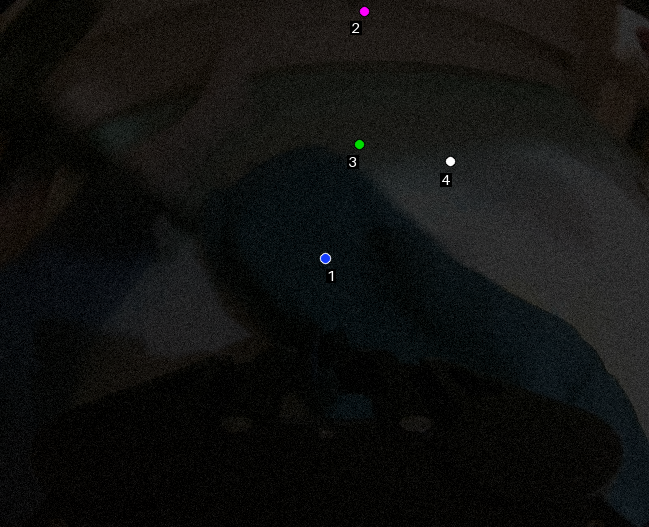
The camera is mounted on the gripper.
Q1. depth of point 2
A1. 44.8 cm.

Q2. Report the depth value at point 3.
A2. 38.4 cm.

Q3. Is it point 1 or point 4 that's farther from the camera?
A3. Point 4.

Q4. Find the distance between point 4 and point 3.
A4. 12.4 cm.

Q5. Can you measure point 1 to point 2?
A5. 56.1 cm.

